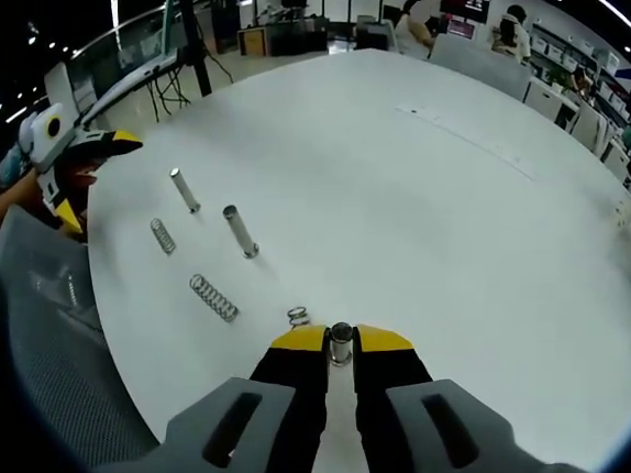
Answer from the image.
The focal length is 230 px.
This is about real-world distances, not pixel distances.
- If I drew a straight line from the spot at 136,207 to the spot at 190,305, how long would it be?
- about 8.1 inches
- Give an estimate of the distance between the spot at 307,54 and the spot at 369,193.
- about 174.8 inches
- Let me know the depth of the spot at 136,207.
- about 10.7 inches
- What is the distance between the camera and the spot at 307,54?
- about 129.0 inches
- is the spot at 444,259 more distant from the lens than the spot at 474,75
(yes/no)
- no
